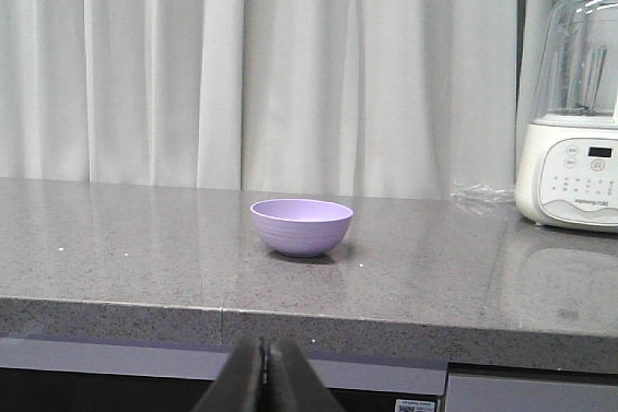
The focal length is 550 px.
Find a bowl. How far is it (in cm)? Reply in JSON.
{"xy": [295, 226], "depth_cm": 65.1}
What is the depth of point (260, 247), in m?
0.74
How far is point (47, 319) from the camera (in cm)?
54.6
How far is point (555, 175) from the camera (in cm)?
85.7
